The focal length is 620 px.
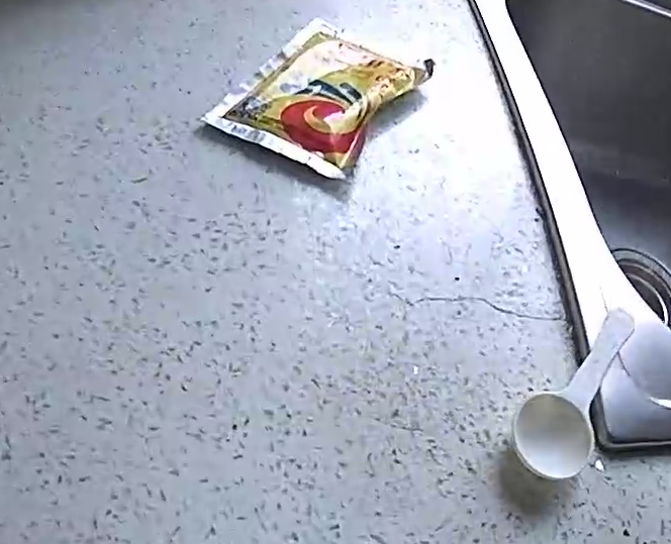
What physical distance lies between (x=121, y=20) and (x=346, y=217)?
0.18 metres

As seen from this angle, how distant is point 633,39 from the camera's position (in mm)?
443

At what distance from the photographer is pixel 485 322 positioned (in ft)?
0.71

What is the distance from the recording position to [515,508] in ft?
0.58

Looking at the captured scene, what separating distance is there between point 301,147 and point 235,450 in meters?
0.13

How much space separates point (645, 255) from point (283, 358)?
16.74 inches

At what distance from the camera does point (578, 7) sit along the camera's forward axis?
1.373 feet

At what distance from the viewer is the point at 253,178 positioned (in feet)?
0.79

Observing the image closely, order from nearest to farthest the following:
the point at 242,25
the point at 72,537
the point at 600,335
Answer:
the point at 72,537 → the point at 600,335 → the point at 242,25

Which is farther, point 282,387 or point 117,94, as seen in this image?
point 117,94

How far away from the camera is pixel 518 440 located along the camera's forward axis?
0.621 feet

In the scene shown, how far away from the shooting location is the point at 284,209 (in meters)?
0.23

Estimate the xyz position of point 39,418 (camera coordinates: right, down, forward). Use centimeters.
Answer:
(-9.2, 4.2, 17.3)

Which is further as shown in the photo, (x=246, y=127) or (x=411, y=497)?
(x=246, y=127)

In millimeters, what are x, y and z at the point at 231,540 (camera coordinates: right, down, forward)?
(-30, 75, 161)

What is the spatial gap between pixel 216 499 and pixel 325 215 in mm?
114

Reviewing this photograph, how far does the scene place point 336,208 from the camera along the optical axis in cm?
23.8

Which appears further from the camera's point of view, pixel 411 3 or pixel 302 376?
pixel 411 3

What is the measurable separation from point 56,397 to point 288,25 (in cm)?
22.4

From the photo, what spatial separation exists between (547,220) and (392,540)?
0.502ft

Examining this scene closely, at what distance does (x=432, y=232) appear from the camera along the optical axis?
239 mm

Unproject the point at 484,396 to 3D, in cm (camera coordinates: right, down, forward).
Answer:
(5.0, 4.1, 20.0)

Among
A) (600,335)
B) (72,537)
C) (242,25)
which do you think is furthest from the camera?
(242,25)
